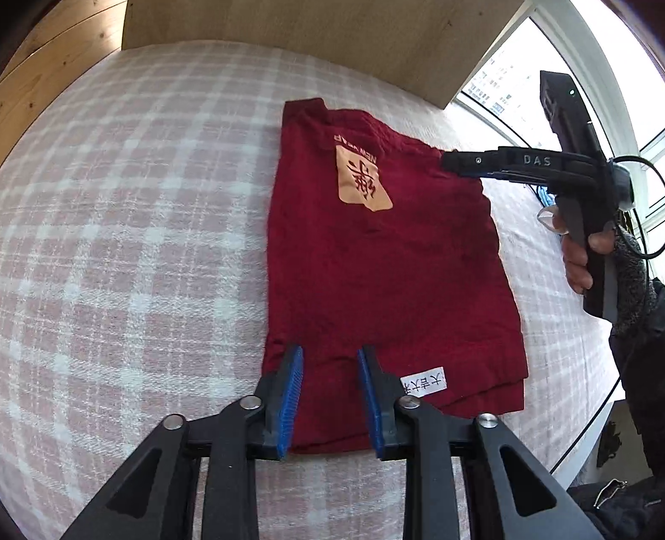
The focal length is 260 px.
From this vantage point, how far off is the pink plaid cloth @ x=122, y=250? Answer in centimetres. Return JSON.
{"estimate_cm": 10.5}
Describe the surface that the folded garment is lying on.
A pale checked fabric surface
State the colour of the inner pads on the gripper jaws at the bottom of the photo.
The inner pads on the gripper jaws are blue.
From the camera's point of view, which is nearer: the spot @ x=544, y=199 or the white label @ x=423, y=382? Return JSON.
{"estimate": "white label"}
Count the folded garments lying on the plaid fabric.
One
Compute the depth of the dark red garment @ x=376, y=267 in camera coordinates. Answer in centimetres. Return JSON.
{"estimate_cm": 15.0}
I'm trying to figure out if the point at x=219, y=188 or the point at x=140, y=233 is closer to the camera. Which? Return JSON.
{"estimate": "point at x=140, y=233"}
